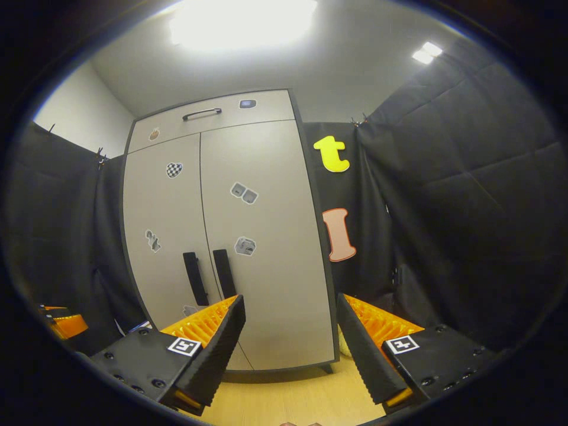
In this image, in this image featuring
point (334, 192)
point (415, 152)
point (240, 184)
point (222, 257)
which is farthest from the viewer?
point (334, 192)

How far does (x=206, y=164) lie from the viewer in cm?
42.7

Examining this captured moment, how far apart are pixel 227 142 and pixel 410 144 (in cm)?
82.0

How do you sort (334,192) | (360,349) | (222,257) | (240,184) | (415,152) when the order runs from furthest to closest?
(334,192)
(415,152)
(240,184)
(222,257)
(360,349)

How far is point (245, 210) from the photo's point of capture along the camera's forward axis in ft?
1.369

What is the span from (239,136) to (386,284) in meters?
1.116

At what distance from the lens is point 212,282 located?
39.1 cm

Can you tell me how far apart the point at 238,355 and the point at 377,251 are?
94.0 centimetres

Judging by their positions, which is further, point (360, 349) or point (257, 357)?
point (257, 357)

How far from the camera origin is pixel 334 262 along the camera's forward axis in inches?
37.49

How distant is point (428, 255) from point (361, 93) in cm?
140.8

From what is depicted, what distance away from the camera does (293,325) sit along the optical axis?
0.390 meters

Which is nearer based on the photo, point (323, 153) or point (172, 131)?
point (172, 131)

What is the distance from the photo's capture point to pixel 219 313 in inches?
4.45

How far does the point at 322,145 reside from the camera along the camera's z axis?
3.624 feet

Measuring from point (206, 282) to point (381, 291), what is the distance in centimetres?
99.1

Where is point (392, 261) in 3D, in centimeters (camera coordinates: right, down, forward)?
(64.4, 32.7, 96.0)

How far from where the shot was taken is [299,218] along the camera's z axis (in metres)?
0.421

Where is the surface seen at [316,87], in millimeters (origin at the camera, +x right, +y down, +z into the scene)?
(259, -1177, 1233)

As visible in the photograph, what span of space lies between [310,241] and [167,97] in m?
1.861

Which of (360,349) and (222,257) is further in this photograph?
(222,257)

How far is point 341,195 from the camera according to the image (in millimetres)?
1052

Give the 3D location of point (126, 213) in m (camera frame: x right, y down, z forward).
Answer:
(-0.437, -0.003, 0.394)
